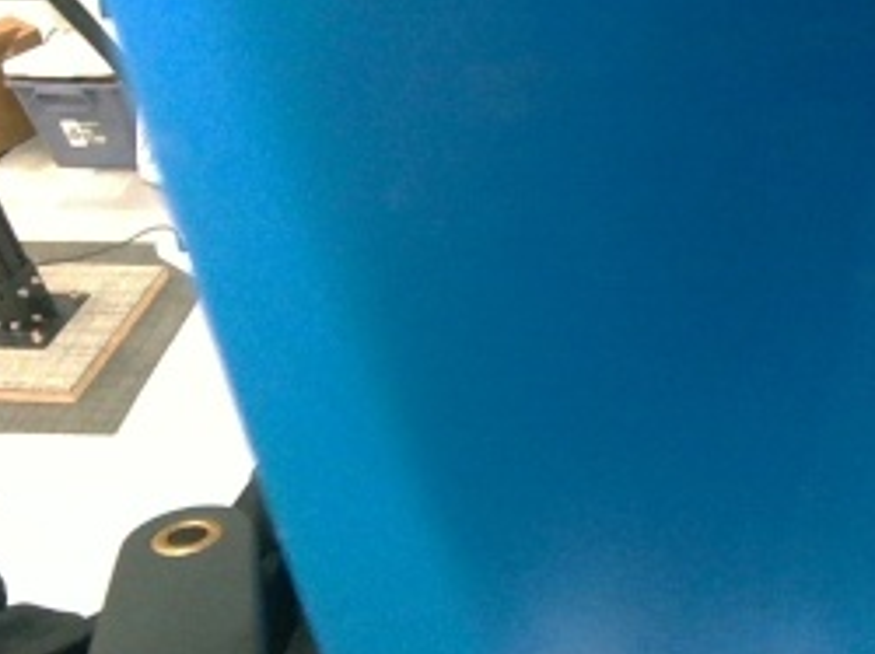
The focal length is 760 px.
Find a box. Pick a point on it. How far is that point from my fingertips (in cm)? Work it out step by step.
Where the fingertips would meet: at (587, 396), depth ≈ 11.2 cm
Box: at (61, 78), depth ≈ 214.6 cm
Forward = object depth − fingertip depth = 214.6 − 11.2 = 203.4 cm
Right of the fingertips ≈ -133.3 cm
Down from the fingertips ≈ -78.5 cm
Straight-line distance = √(forward² + right² + down²) = √(203.4² + (-133.3)² + (-78.5)²) = 255.5 cm
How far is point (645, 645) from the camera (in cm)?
6.4
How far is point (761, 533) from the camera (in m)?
0.058
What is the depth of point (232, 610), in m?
0.071
